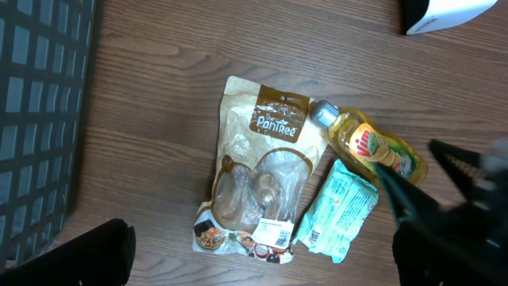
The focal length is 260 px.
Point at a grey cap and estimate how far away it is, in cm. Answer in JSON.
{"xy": [323, 110], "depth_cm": 31.6}
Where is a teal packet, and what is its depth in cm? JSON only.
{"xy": [344, 202], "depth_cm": 33.7}
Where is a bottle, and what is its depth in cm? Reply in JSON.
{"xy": [367, 146], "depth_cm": 31.3}
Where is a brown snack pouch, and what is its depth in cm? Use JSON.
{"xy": [272, 142], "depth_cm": 33.4}
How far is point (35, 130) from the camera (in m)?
0.219
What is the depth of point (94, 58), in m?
0.322
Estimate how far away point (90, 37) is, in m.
0.288
